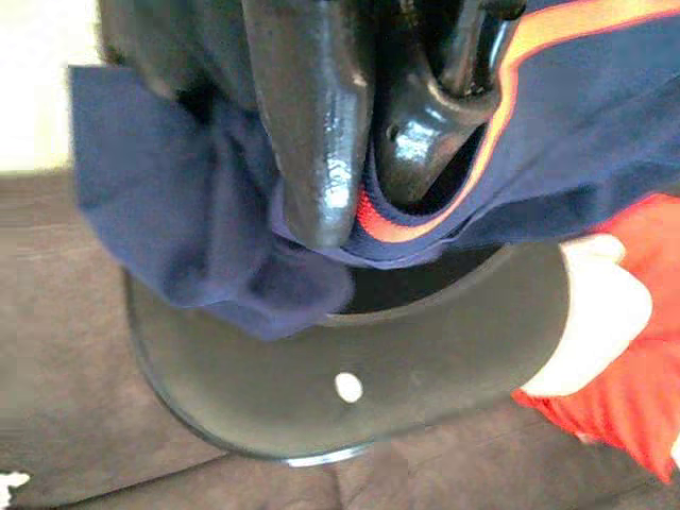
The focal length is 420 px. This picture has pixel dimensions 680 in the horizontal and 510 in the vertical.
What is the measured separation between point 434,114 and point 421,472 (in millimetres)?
550

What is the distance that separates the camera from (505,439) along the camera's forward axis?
0.556 m

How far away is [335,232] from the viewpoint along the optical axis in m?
0.071

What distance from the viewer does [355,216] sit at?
7.4 cm

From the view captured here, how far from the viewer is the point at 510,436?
0.560 m

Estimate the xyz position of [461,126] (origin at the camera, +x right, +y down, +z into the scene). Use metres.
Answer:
(0.017, -0.019, 0.060)

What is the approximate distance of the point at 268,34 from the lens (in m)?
0.053

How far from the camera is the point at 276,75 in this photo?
56 millimetres

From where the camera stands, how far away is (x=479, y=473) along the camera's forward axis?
1.742 ft

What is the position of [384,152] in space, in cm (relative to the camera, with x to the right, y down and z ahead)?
(0.7, -1.7, 6.7)

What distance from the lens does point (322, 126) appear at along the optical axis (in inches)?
2.25

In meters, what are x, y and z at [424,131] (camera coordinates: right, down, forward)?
(0.012, -0.019, 0.061)

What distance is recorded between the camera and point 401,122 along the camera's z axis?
0.202ft
